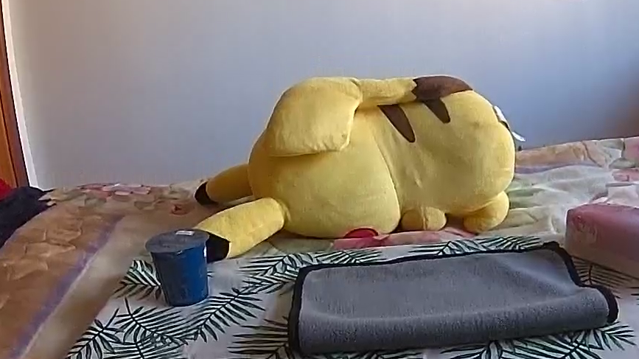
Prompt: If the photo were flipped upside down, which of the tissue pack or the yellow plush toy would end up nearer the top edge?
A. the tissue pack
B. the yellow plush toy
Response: A

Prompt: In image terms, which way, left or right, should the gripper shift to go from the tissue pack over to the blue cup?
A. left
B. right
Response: A

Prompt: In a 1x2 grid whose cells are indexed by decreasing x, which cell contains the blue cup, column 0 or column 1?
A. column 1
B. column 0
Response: A

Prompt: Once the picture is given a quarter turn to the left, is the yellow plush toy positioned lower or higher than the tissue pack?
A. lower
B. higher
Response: A

